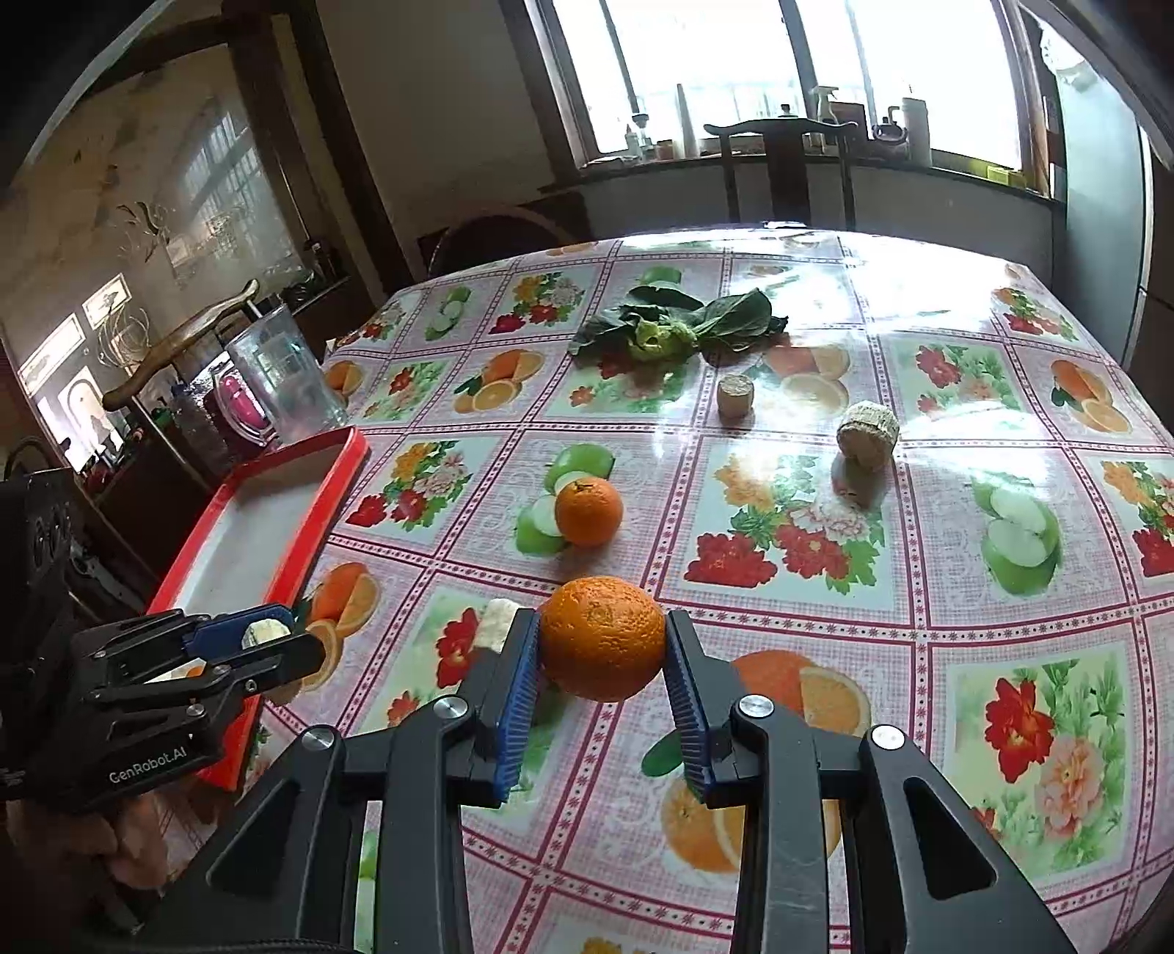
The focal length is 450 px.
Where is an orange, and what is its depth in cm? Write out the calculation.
Location: (601, 630)
Endpoints: (539, 638), (664, 638)
Size in pixels = 664 - 539 = 125 px
Physical size: about 3.2 cm
Depth = focal length * physical size / size in pixels = 450 * 3.2 / 125 = 11.5 cm
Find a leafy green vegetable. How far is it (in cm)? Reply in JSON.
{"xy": [658, 323], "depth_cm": 33.1}
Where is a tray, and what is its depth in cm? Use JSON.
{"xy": [250, 551], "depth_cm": 30.6}
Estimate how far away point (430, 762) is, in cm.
6.2
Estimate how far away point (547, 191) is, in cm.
138.0
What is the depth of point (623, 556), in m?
0.220
